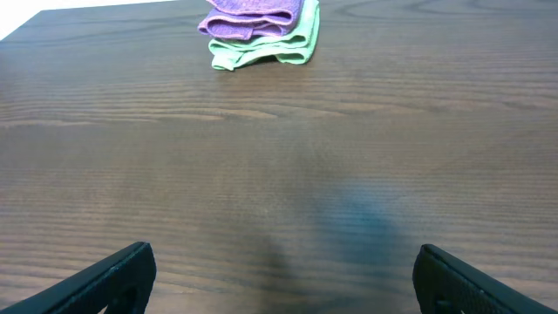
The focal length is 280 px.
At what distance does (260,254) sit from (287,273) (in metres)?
0.025

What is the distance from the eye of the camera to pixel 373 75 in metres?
0.345

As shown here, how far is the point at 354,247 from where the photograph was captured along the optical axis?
0.214 metres

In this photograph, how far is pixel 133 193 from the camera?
26.4cm

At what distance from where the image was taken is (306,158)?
0.893 feet

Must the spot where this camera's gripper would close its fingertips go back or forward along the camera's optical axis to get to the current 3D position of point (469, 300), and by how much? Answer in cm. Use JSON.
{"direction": "back", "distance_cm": 2.7}

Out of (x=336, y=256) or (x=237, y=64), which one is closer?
(x=336, y=256)

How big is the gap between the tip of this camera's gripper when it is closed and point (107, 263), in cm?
5.0

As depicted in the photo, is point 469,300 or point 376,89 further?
point 376,89

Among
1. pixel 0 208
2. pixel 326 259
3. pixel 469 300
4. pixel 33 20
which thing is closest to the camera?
pixel 469 300

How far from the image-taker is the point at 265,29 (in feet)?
1.175

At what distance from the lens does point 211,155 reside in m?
0.285

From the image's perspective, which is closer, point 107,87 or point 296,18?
point 296,18

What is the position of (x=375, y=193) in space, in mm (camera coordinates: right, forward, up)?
(80, 241, -30)

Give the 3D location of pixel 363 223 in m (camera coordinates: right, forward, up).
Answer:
(0.065, 0.225, -0.052)

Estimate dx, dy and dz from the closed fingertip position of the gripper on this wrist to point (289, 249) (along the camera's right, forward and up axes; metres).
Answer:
(0.008, 0.121, -0.037)

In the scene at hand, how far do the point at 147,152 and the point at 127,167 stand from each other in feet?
0.082

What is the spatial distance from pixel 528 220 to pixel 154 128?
35.7cm

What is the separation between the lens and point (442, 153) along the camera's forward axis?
0.262 metres

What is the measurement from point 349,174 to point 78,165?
10.84 inches

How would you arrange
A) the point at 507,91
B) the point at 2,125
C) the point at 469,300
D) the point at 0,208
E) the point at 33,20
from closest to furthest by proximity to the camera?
1. the point at 469,300
2. the point at 0,208
3. the point at 507,91
4. the point at 2,125
5. the point at 33,20

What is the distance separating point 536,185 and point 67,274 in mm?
385

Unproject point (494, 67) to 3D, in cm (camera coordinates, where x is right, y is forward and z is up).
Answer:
(25.6, 33.5, 10.8)

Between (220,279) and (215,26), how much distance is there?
293 millimetres

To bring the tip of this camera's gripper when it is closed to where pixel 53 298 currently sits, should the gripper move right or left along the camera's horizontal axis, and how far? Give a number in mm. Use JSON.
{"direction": "left", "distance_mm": 46}

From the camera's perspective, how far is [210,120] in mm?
319

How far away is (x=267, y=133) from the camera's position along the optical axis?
11.76 inches
